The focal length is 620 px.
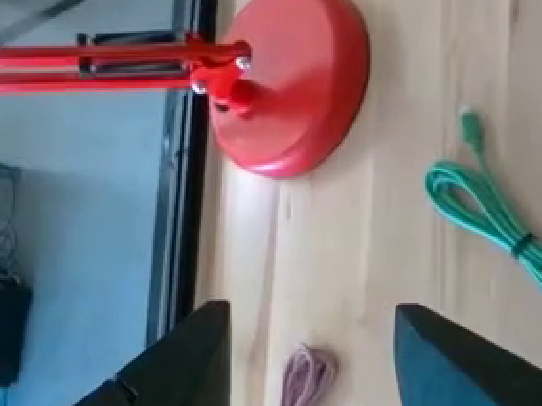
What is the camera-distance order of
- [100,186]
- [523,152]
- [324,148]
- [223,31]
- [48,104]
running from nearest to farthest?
[523,152] < [324,148] < [223,31] < [100,186] < [48,104]

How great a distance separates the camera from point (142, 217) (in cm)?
226.8

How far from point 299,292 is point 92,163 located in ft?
7.436

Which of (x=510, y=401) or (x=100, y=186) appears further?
(x=100, y=186)

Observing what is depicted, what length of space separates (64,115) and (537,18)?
2.716 metres

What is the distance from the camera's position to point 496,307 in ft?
1.144

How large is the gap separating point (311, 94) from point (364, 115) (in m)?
0.040

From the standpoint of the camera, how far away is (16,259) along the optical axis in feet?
9.839

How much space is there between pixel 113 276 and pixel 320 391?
2035 mm

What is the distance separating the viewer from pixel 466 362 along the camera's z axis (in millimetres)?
80

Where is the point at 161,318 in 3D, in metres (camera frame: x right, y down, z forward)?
(-0.098, 0.104, 0.551)

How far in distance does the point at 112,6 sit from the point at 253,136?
2.299 meters

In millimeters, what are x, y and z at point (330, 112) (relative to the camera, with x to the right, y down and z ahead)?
(40, -62, 430)

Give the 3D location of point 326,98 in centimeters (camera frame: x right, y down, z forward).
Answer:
(3.7, -7.1, 42.8)

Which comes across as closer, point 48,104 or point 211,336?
point 211,336

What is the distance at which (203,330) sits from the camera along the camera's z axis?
0.301ft

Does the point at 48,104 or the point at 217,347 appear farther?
the point at 48,104

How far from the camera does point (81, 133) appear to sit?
2681 millimetres

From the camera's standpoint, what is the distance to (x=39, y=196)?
289.3 centimetres

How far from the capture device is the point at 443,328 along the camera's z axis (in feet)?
0.302

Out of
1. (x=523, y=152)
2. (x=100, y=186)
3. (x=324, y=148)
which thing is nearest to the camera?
(x=523, y=152)

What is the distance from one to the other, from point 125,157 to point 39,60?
2060 millimetres

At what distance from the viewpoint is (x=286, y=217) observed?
0.476m
